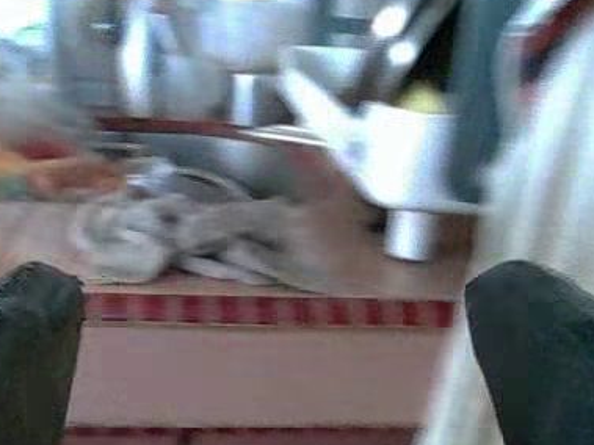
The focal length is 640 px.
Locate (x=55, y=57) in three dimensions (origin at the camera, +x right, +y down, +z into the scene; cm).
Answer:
(-29.7, -20.3, 75.3)

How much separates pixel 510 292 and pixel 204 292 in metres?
0.252

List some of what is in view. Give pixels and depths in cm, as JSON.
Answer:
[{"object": "crumpled cloth", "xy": [173, 235], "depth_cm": 35.3}]

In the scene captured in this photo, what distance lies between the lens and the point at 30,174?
0.576 metres

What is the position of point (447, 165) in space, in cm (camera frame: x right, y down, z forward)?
(7.9, -3.0, 34.8)

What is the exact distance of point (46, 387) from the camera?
0.078 m

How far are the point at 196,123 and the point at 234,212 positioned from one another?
0.442m

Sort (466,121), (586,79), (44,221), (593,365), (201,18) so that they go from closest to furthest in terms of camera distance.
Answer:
(593,365) < (586,79) < (466,121) < (44,221) < (201,18)

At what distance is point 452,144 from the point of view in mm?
341

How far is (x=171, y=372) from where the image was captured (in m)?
0.328

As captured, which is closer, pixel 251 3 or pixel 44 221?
pixel 44 221

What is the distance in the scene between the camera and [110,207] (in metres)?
0.375

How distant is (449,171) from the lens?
1.146 feet

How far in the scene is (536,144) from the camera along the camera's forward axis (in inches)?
11.46

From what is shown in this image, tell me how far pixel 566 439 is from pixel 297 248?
12.81 inches

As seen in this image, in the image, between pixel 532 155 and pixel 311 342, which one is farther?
pixel 311 342

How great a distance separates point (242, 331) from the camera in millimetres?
327

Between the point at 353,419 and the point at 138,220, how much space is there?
16.6cm
